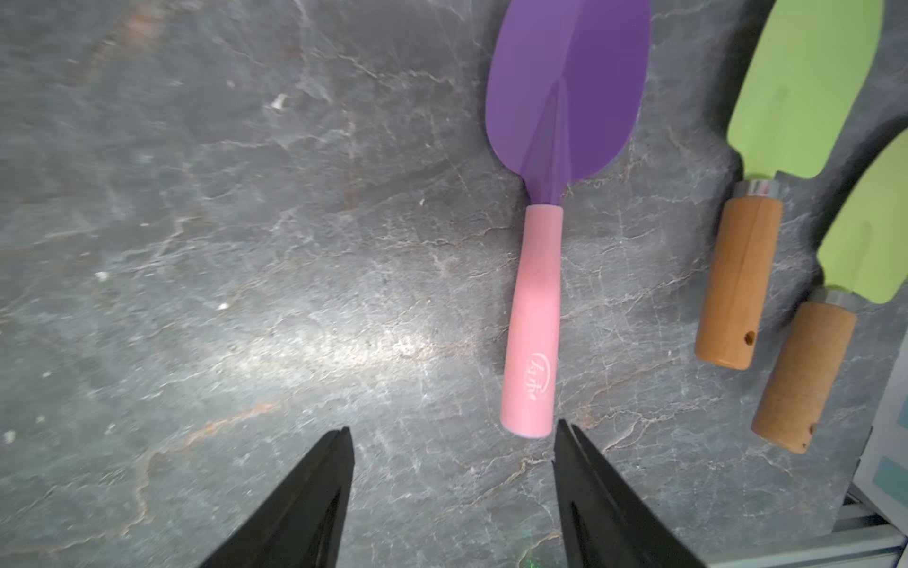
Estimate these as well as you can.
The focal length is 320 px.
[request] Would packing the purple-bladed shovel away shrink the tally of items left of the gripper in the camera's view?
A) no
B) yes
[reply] A
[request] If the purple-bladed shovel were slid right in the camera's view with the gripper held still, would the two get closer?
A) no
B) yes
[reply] A
